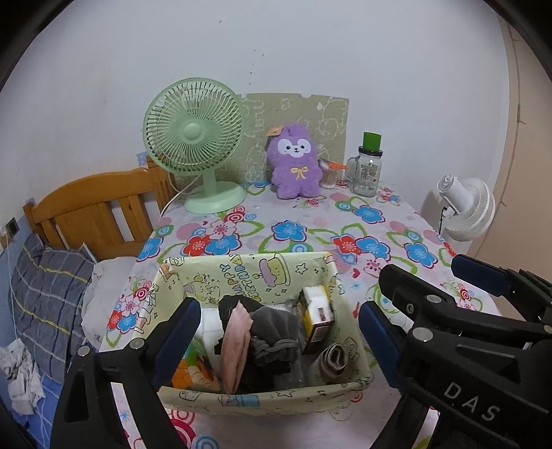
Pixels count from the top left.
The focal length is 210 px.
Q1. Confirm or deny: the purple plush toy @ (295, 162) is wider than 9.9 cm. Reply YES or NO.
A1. YES

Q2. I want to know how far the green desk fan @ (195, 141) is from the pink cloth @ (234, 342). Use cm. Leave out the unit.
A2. 36.7

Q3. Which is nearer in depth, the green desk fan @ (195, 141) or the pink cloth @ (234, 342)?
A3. pink cloth

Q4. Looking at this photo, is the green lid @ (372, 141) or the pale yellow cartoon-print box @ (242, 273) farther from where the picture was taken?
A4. green lid

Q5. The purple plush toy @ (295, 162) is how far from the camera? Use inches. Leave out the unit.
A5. 20.8

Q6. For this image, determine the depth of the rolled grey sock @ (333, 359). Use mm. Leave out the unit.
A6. 140

